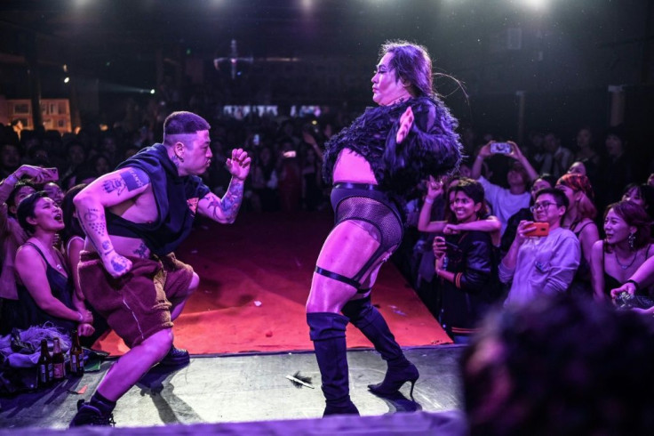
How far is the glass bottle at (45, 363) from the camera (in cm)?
310.7
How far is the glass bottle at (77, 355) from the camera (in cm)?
328.5
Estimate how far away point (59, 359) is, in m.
3.20
